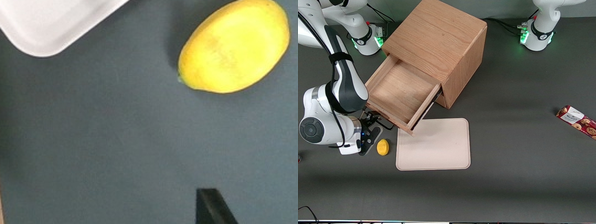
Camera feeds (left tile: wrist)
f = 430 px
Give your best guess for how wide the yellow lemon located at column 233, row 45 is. I'd put it at 5.5 centimetres.
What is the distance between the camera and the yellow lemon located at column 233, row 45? Roughly 28.6 centimetres.
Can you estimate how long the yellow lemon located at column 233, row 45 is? Approximately 8.1 centimetres.
